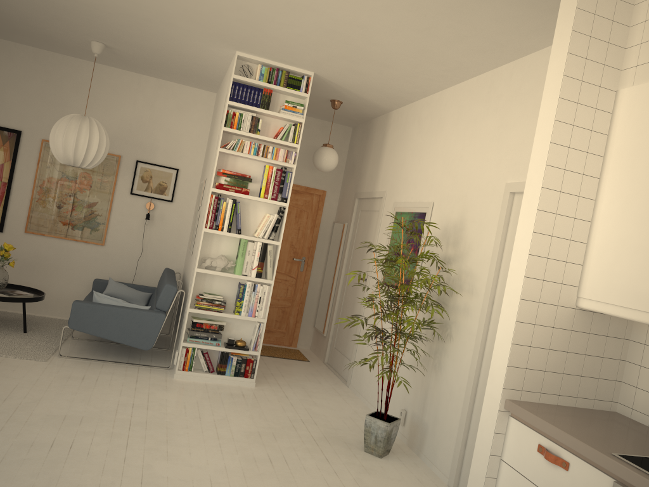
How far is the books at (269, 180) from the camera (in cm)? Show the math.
Opposite edges: (271, 166), (265, 198)
Physical size ≈ 30.5 cm
Size in pixels = √((271 − 265)² + (198 − 166)²) = 33 px
Focal length ≈ 560 px
Distance from the camera = focal length × physical size ÷ size in pixels = 560 × 30.5 ÷ 33 = 517.6 cm
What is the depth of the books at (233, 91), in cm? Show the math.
Opposite edges: (235, 81), (231, 101)
Physical size ≈ 18.0 cm
Size in pixels = √((235 − 231)² + (101 − 81)²) = 20 px
Distance from the camera = focal length × physical size ÷ size in pixels = 560 × 18.0 ÷ 20 = 504.0 cm
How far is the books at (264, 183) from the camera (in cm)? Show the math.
Opposite edges: (267, 164), (261, 197)
Physical size ≈ 30.5 cm
Size in pixels = √((267 − 261)² + (197 − 164)²) = 34 px
Distance from the camera = focal length × physical size ÷ size in pixels = 560 × 30.5 ÷ 34 = 502.4 cm
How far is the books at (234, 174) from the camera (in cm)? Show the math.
Opposite edges: (217, 170), (251, 176)
Physical size ≈ 30.4 cm
Size in pixels = √((251 − 217)² + (176 − 170)²) = 35 px
Distance from the camera = focal length × physical size ÷ size in pixels = 560 × 30.4 ÷ 35 = 486.4 cm
